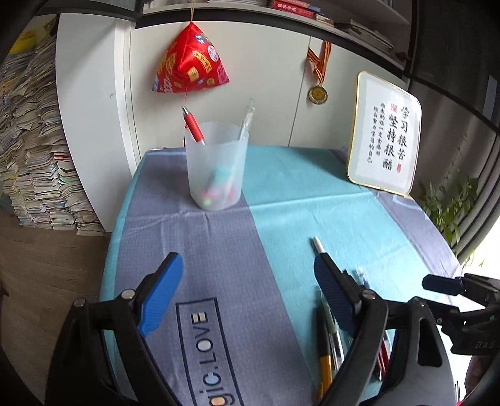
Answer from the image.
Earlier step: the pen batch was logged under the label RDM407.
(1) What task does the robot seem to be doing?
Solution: It seems to be picking up pens from the table, probably to put them in the cup.
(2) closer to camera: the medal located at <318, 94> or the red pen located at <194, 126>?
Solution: the red pen
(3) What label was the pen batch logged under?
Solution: RDM407
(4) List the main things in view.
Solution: Cup, pens, tablecloth, white sign, red pouch, gold medal, cabinet, stacked papers, plant, curtain, black gripper
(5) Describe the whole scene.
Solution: A table covered with a blue and purple-grey cloth holds a translucent cup with pens in it, a white sign with Chinese writing, and more pens lying near a black gripper. Behind it are white cabinet doors with a red pouch and a gold medal hanging on them. Stacks of paper stand on the left, and a green plant and grey curtain are on the right.
